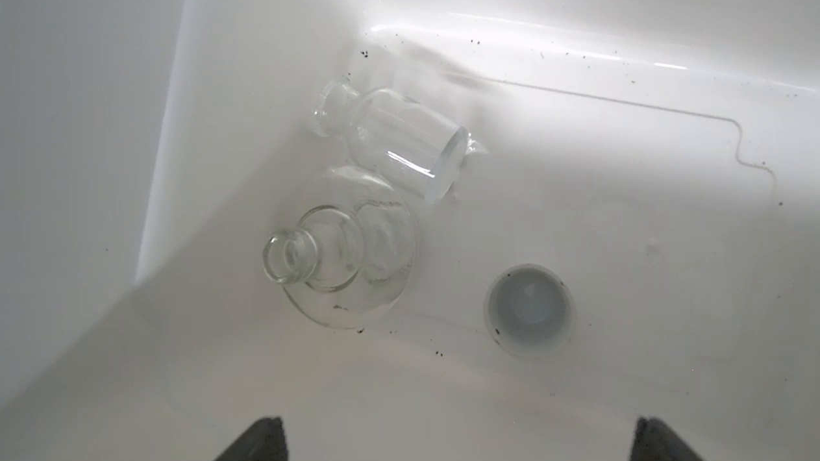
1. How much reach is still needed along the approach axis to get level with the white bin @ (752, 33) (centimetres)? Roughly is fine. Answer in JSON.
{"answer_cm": 14}
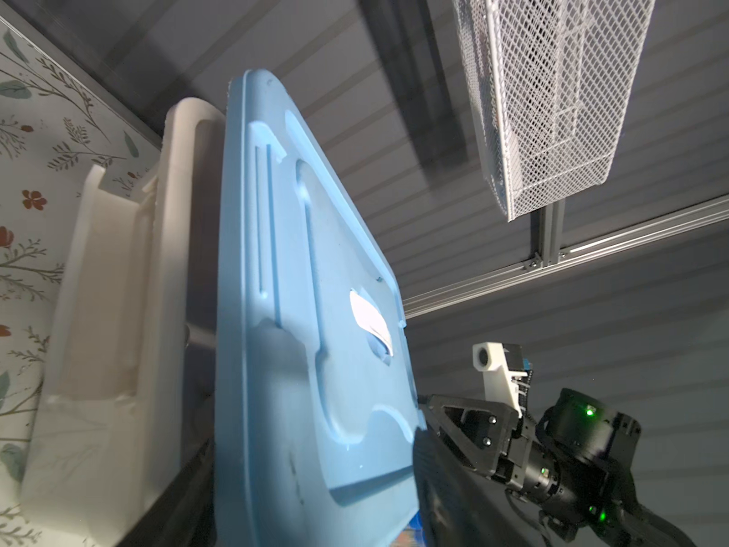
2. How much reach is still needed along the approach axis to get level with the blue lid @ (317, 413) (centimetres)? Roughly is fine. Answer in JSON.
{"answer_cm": 3}
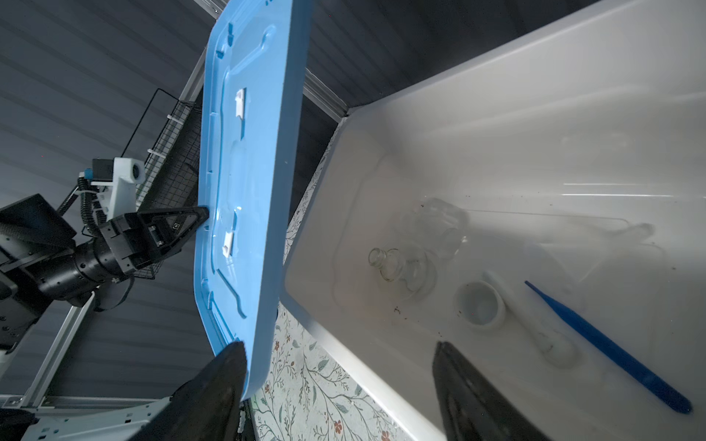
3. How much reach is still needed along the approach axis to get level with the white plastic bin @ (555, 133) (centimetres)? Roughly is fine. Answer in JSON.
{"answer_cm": 17}
